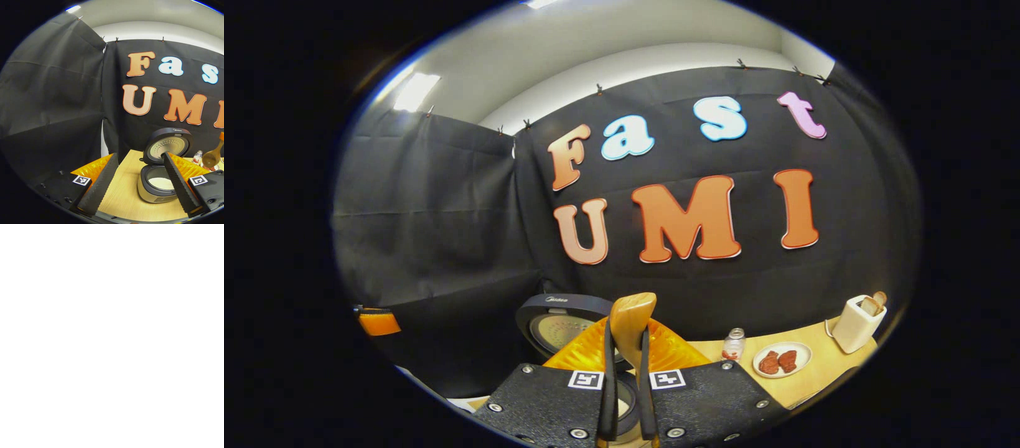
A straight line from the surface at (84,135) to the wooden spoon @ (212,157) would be 92.0 cm long.
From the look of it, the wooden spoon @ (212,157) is 18.4 cm from the camera.
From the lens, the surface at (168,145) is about 37.0 cm away.
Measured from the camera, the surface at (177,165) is 8.5 cm away.
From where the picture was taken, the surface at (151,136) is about 36.5 cm away.
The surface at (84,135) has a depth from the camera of 87.1 cm.
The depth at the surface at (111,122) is 111.3 cm.
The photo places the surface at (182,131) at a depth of 31.6 cm.
